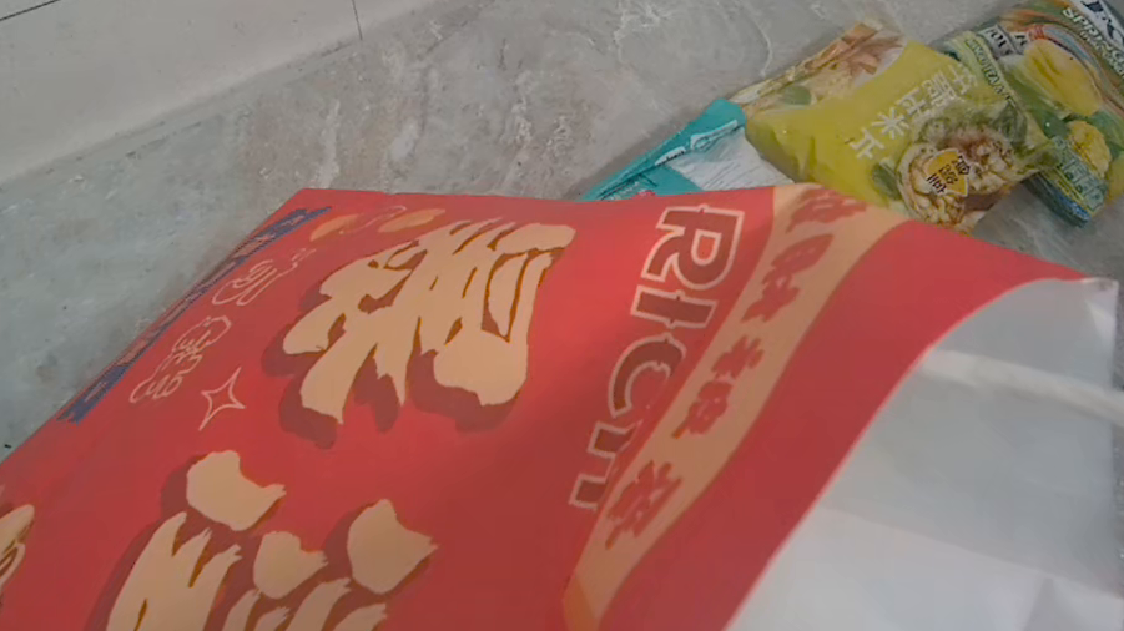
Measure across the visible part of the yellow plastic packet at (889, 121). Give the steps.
True size ≈ 15.2 cm
Edge pixels: (769, 79), (1032, 171)
Size in pixels = √((1032 − 769)² + (171 − 79)²) = 279 px
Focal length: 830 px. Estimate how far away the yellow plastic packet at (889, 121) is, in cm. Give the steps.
Distance = focal length × true size ÷ size in pixels = 830 × 15.2 ÷ 279 = 45.2 cm
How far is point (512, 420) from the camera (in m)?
0.141
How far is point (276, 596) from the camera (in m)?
0.140
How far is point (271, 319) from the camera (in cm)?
21.0
